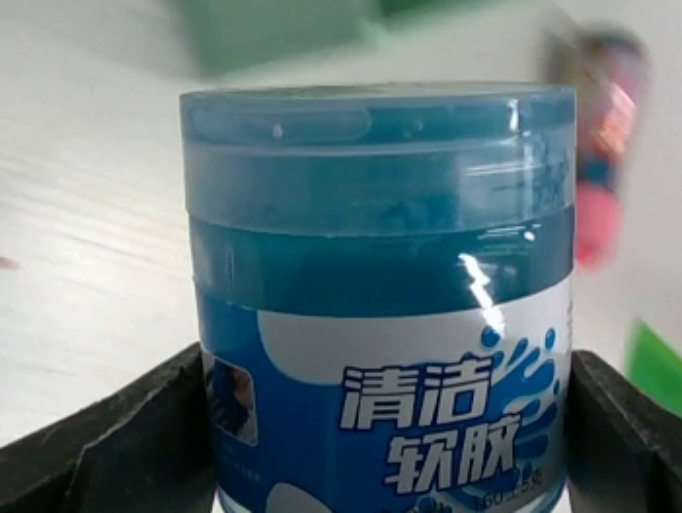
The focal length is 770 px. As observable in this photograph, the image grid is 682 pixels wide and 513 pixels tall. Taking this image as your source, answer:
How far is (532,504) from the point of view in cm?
11.6

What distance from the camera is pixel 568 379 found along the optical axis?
0.403ft

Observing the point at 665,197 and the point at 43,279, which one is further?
the point at 665,197

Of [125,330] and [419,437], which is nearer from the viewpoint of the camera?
[419,437]

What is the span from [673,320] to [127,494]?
52.9 centimetres

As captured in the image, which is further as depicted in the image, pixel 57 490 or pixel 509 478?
pixel 509 478

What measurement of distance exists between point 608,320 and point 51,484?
453mm

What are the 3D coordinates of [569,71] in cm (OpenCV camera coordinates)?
(13.5, -10.9, 44.1)

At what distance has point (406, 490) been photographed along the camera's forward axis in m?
0.108

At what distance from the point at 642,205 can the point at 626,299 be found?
0.068m

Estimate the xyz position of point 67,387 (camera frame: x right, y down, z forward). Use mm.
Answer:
(-88, 43, 257)

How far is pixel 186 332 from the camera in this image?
0.285 m

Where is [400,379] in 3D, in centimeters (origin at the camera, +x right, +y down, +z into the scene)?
(0.8, 1.7, 10.4)

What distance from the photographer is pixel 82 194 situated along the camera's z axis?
0.260 m

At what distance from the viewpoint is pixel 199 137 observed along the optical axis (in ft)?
0.363

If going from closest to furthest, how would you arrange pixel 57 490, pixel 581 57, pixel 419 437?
pixel 57 490
pixel 419 437
pixel 581 57

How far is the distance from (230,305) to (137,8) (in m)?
0.192

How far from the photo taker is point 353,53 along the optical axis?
337 millimetres

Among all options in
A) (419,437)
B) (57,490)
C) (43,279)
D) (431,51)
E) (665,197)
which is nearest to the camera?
(57,490)

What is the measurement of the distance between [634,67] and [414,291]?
37.7 cm

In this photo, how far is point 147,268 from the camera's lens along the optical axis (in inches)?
10.83

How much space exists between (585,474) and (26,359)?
19.0cm

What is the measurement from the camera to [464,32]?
0.386 metres
